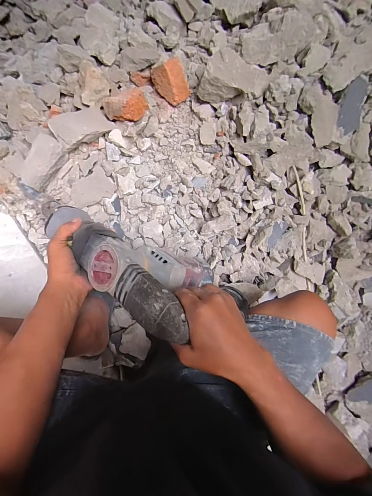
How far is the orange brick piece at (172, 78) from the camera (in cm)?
65.4
